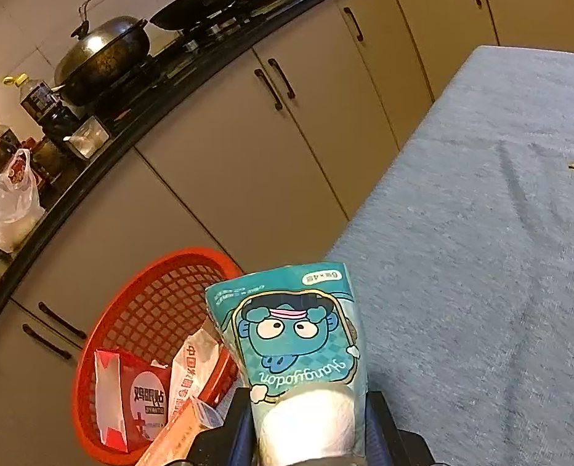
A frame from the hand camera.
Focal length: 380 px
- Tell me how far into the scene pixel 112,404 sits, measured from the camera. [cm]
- around 23.0 centimetres
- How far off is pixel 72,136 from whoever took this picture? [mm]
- around 676 millimetres
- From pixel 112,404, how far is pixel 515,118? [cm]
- around 39.8 centimetres
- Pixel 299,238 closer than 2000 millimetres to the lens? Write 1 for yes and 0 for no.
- 1
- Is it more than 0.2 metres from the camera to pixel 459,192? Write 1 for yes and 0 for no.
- 1
